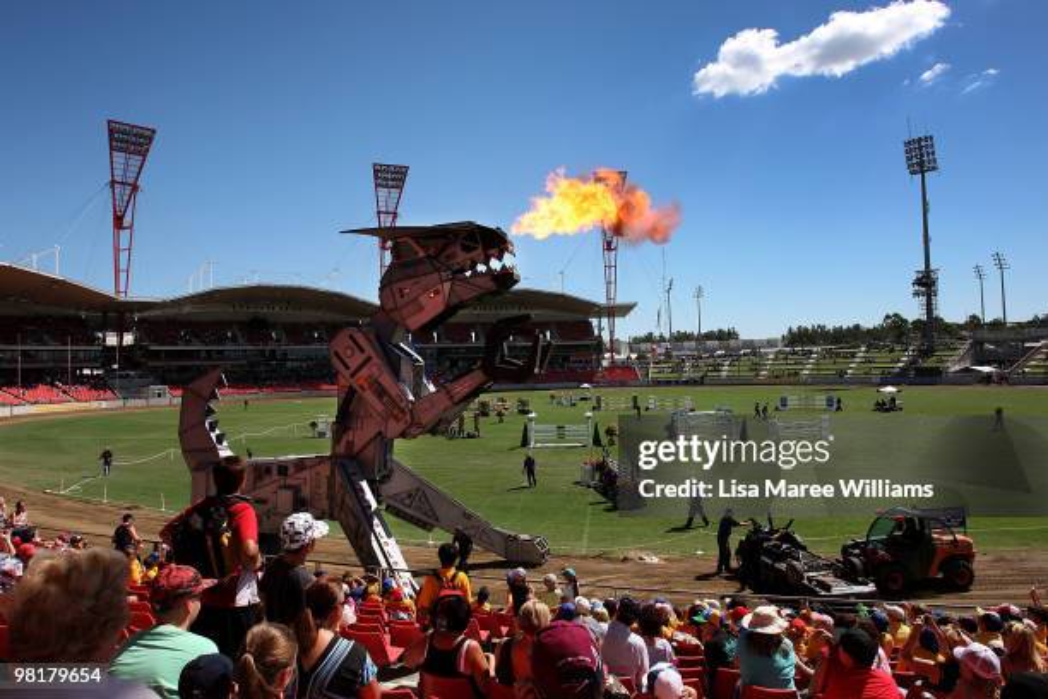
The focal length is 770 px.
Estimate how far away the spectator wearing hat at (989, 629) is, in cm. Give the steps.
Endpoints: (990, 611), (990, 645)
Actual size ≈ 35.0 cm
Size in the image = 645 - 611 = 34 px
Depth = focal length * actual size / size in the image = 770 * 35.0 / 34 = 792.6 cm
